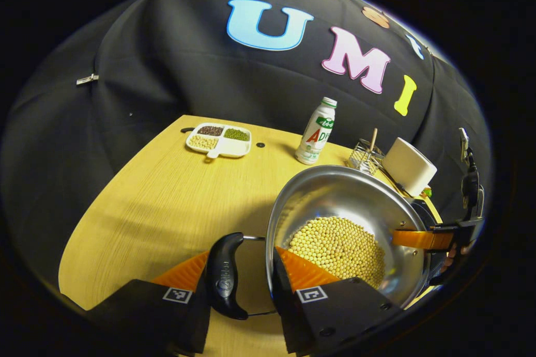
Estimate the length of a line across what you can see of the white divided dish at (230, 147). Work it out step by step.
Real span ≈ 16.5 cm
Opposite edges: (186, 139), (250, 143)
Span in the image = √((250 - 186)² + (143 - 139)²) = 64 px
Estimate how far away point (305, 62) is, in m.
0.471
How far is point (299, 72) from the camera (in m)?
0.506
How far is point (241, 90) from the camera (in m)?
0.548
